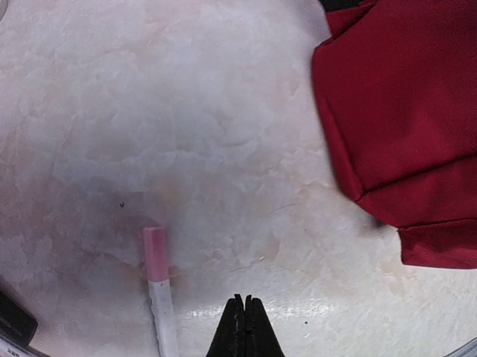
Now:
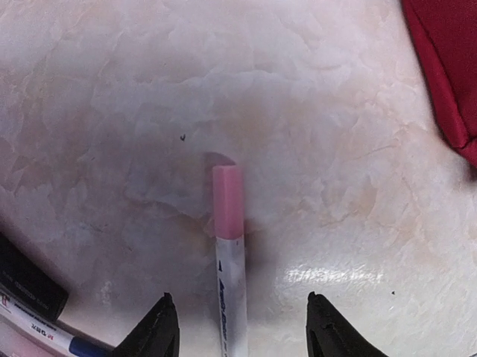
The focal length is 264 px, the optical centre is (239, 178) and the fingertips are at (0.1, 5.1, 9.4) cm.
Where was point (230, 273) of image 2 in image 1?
[159, 308]
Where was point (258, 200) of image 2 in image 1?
[180, 252]
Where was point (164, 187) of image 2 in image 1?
[109, 242]
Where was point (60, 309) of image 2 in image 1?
[31, 335]
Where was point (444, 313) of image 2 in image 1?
[366, 338]
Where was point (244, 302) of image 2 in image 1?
[173, 330]
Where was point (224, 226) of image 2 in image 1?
[154, 271]
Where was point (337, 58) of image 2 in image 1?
[245, 134]
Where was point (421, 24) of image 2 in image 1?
[325, 96]
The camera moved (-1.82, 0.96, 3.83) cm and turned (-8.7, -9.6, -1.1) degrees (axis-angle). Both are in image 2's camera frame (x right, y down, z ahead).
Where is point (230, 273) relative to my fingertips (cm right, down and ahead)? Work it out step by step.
Same point in image 1: (159, 308)
Lens distortion: too large to triangulate
Depth by eye ≈ 11.1 cm
Right of the camera ≈ -0.4 cm
Down from the camera ≈ 4.2 cm
From the fingertips = (right, down, depth) - fingertips = (-0.4, 4.2, 11.1) - (0.1, 5.1, 9.4) = (-0.5, -0.9, 1.7) cm
Would closing now pinch that exact spot? no
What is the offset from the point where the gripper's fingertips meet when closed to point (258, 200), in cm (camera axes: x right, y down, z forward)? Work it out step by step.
Same point in image 1: (180, 252)
Lens distortion: too large to triangulate
Depth by eye ≈ 11.8 cm
Right of the camera = (x - centre x) · depth / focal length = (258 - 239) · 11.8 / 264 = 0.8 cm
Down from the camera = (y - centre y) · depth / focal length = (200 - 178) · 11.8 / 264 = 1.0 cm
From the fingertips = (right, down, depth) - fingertips = (0.8, 1.0, 11.8) - (0.1, 5.1, 9.4) = (0.7, -4.1, 2.4) cm
Would closing now pinch that exact spot? no
